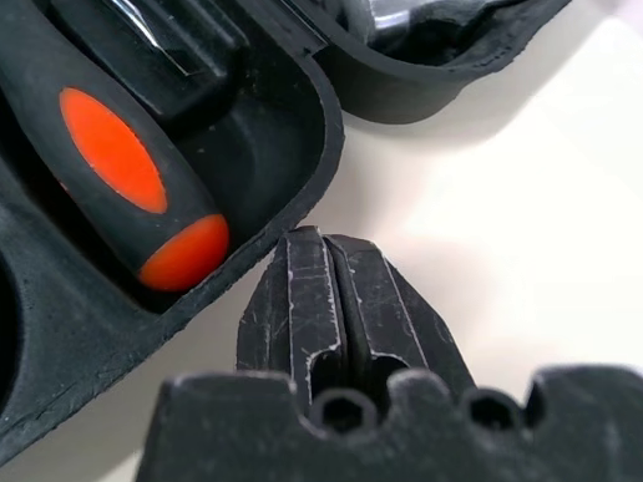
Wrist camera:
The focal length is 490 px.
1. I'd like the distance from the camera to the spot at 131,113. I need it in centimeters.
11.3
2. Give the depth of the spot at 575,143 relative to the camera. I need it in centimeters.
16.3
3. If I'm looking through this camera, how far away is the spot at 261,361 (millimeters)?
64
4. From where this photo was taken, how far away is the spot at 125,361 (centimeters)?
8.7
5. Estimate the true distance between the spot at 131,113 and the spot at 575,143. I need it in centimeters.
13.7
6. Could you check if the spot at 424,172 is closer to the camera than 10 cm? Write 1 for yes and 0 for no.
0
